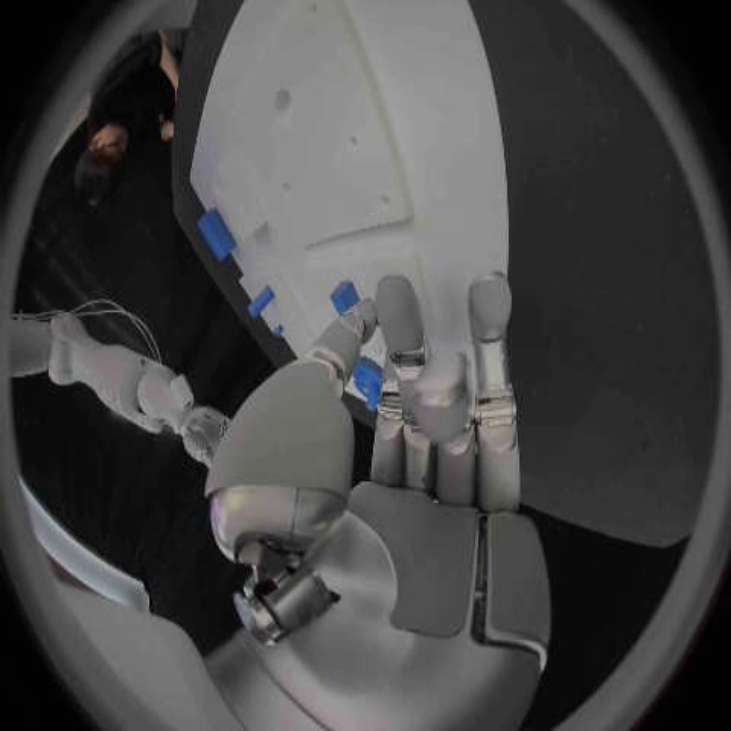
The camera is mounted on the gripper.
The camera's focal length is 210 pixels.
Q1. Estimate depth: the spot at pixel (311, 140). Answer in m. No need to be exact. Just the number.
A1. 0.09

Q2. What's the depth to the spot at pixel (288, 198) in m? No need to be exact. Just the number.
A2. 0.13

Q3. Can you measure the spot at pixel (311, 140) to the spot at pixel (185, 436) in m? No need to be exact. Just the number.
A3. 0.39

Q4. which one closer to camera, the spot at pixel (376, 242) or the spot at pixel (428, 212)?
A4. spot at pixel (428, 212)

Q5. What distance separates the spot at pixel (376, 242) from the spot at pixel (541, 355) in m? No need to be exact. Just the number.
A5. 0.12

Q6. Which of the spot at pixel (185, 436) and the spot at pixel (407, 156) is the camera farther from?
A6. spot at pixel (185, 436)

